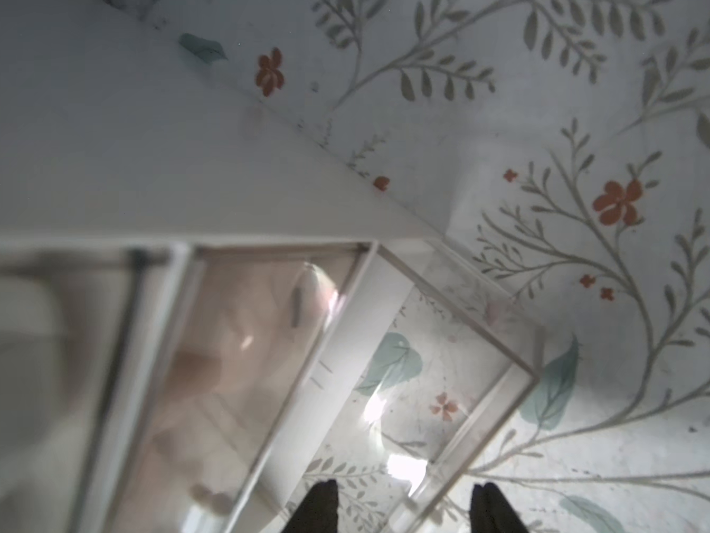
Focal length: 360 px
Operator: The gripper needs to line up with the pulled-out tray at (442, 382); what side-to-side move does that take (centimeters)?
Robot: Right by 1.2 centimetres.
Operator: How far should I advance the hand so its fingertips are level with the pulled-out tray at (442, 382)?
1) 4.7 centimetres
2) 8.3 centimetres
Robot: 1) 4.7 centimetres
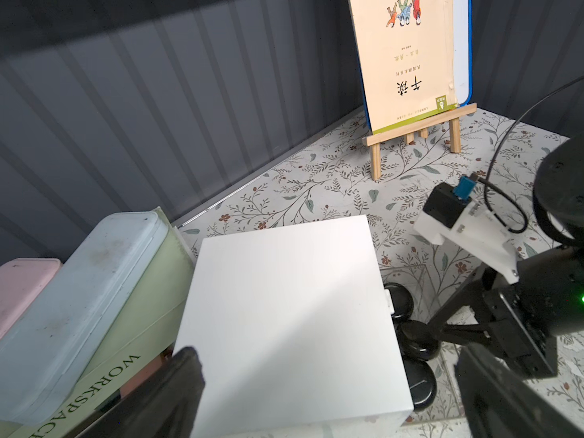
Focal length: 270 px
Operator: The gripper needs to line up with the pale green box at (131, 311); what side-to-side move does that take?
1) left by 20.4 centimetres
2) right by 20.4 centimetres
Robot: 1) left by 20.4 centimetres
Operator: How far should I advance the hand so its fingertips are level with the pale green box at (131, 311)?
1) 21.4 centimetres
2) 14.2 centimetres
Robot: 2) 14.2 centimetres
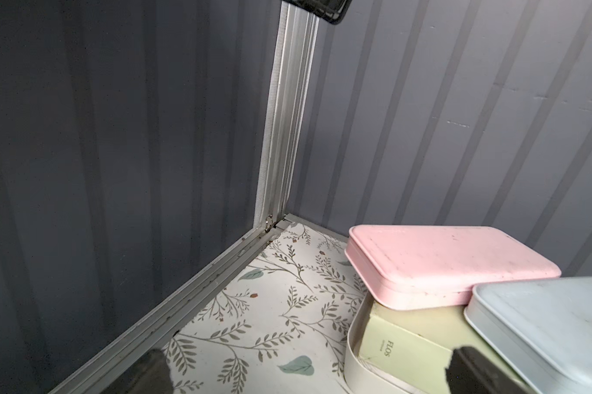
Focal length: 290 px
Operator: The gripper needs to line up with the pale green box at (396, 342); what side-to-side move does that take?
1) right by 6.5 centimetres
2) left by 6.5 centimetres
Robot: 1) right by 6.5 centimetres
Operator: How far should I advance the hand so its fingertips are level with the pale green box at (396, 342)?
1) 8.5 centimetres
2) 18.0 centimetres
3) 12.4 centimetres
4) 5.8 centimetres
Robot: 1) 8.5 centimetres
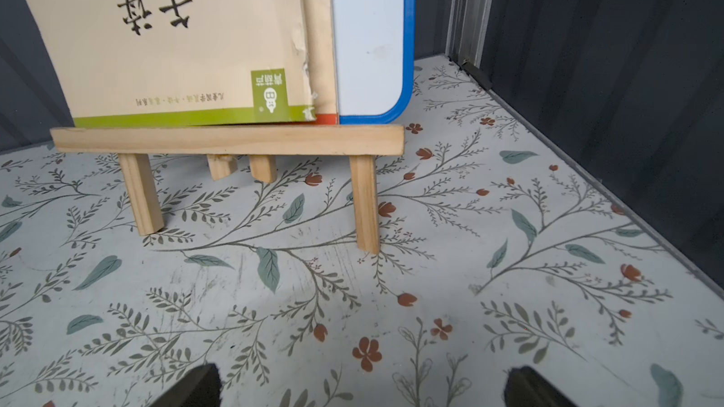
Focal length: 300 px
Operator: The gripper needs to line up with the wooden easel at (226, 140); what side-to-side move does that take?
1) right by 7.8 centimetres
2) left by 7.8 centimetres
Robot: 2) left by 7.8 centimetres
Operator: How far should I advance the hand so its fingertips are level with the wooden easel at (226, 140)?
1) 46.8 centimetres
2) 10.1 centimetres
3) 100.7 centimetres
4) 21.8 centimetres
Robot: 2) 10.1 centimetres
